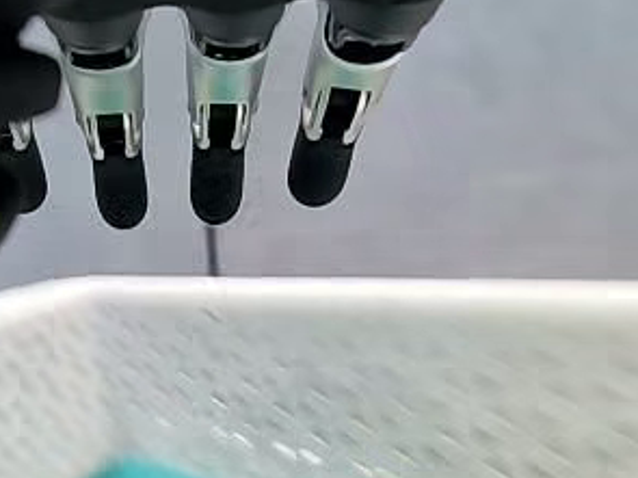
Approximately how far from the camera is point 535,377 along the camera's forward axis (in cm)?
18.1

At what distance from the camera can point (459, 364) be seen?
19.1 centimetres

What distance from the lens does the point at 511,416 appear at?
18.6 centimetres

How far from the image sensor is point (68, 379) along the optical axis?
0.827 ft

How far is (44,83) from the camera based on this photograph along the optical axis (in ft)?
0.206

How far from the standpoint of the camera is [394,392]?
204 mm

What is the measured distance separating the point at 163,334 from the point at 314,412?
0.064 m

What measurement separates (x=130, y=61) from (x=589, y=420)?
134 mm

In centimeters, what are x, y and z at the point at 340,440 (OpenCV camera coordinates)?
(0.8, 6.3, 21.6)

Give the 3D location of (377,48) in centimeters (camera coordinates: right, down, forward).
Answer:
(0.8, -2.9, 11.7)

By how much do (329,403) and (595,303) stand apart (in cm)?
8.0

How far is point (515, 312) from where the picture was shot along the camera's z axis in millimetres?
182

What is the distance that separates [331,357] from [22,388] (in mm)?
118

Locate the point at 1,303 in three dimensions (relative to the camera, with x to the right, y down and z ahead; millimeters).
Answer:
(-118, 22, 239)

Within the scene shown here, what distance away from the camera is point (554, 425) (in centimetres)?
18.0

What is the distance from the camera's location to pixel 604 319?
17.0cm

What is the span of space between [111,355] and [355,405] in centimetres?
10.4
